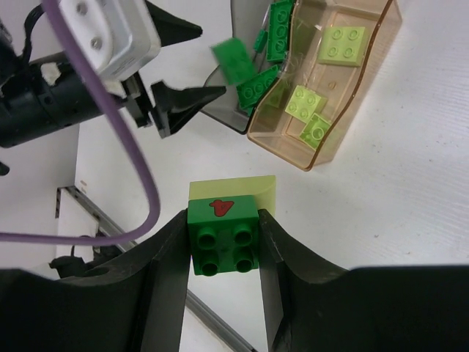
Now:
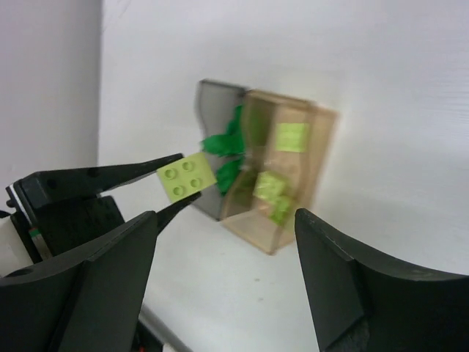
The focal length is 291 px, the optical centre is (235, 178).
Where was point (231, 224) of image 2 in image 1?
[259, 139]
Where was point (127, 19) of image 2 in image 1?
out of view
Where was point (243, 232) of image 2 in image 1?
[273, 147]
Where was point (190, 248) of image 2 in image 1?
[193, 175]
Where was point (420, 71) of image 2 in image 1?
out of view
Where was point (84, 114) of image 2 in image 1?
hidden
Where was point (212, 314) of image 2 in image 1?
hidden
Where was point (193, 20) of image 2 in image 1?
out of view
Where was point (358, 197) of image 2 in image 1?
[410, 117]
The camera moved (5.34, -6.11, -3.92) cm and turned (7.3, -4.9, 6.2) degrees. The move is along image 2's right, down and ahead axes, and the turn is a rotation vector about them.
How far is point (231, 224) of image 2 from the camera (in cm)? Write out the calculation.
In image 1: (259, 139)
Lens distortion: small
Without the rotation = (259, 139) rotated by (-7.3, 4.9, -6.2) degrees = (282, 172)
Shift in y = 172 - 224 = -52 px
Pixels from centre = 172 - 178 = -6 px
Depth = (focal length * move down - pixels from centre * move ahead) / shift = (291 * (-6.11) - (-6) * (-3.92)) / (-52) = (-1778.01 - 23.52) / (-52) = -1801.53 / (-52) = 34.6 cm
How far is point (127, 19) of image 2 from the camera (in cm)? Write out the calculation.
In image 1: out of view, so can't triangulate
Depth ~ 58.4 cm
